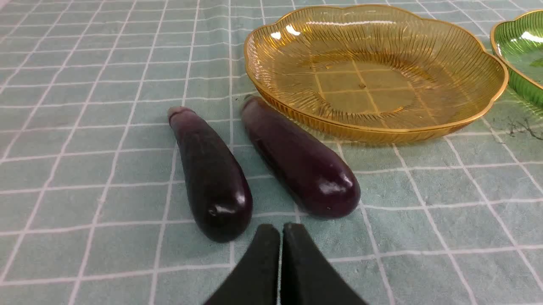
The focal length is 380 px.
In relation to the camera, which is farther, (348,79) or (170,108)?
(348,79)

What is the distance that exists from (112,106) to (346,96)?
233mm

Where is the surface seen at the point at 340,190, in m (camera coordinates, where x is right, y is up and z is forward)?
(0.043, -0.022, 0.247)

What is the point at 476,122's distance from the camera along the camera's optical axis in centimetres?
35.8

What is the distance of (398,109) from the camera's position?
0.37 metres

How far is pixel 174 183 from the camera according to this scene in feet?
0.98

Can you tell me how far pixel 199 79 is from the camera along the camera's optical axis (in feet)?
1.37

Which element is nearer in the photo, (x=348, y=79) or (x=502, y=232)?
(x=502, y=232)

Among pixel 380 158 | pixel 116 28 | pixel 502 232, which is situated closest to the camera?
pixel 502 232

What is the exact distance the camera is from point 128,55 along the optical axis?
1.493 ft

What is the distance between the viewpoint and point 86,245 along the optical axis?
0.842ft

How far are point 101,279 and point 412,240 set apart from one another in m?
0.20

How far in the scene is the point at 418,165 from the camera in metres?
0.31

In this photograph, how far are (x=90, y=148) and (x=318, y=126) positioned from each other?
0.644 ft

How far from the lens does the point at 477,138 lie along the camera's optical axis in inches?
13.40

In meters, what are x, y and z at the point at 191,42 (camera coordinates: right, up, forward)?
(-0.102, 0.144, 0.481)

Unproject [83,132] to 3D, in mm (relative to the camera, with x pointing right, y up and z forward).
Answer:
(-171, 22, 347)

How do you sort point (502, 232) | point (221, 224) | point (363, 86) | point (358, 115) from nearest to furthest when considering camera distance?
1. point (221, 224)
2. point (502, 232)
3. point (358, 115)
4. point (363, 86)

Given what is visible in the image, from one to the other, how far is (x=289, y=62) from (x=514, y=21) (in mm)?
258

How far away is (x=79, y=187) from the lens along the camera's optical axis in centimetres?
29.7

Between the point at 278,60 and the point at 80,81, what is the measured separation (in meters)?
0.21

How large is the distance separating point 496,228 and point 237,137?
21.3 centimetres

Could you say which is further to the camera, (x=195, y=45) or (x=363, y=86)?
(x=195, y=45)
